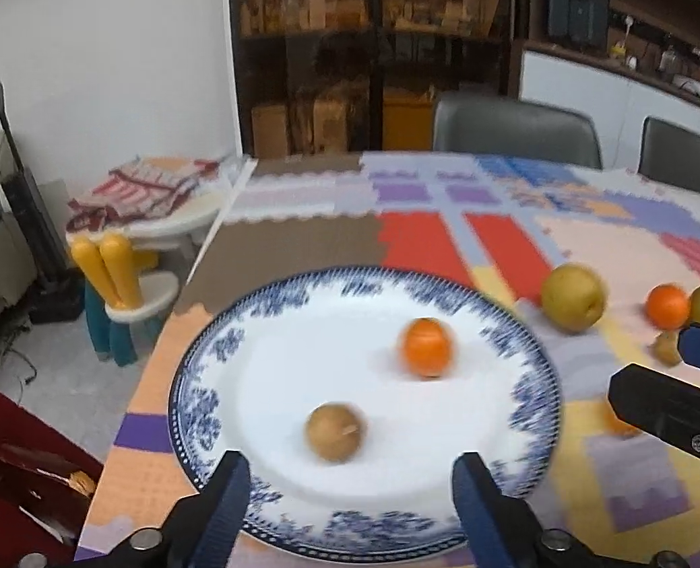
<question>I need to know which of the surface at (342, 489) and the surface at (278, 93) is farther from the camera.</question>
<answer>the surface at (278, 93)</answer>
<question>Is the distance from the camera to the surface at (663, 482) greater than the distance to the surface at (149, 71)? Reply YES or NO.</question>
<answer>NO</answer>
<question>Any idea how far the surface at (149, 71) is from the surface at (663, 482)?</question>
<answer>about 1.8 meters</answer>
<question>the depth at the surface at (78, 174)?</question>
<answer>about 1.5 meters</answer>
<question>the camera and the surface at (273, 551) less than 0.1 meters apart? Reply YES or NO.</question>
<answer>NO</answer>
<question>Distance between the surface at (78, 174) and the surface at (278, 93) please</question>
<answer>about 1.0 meters</answer>
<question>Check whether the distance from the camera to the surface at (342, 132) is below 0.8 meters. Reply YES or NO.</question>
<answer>NO</answer>
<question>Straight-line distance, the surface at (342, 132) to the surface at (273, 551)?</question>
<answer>about 1.3 meters</answer>
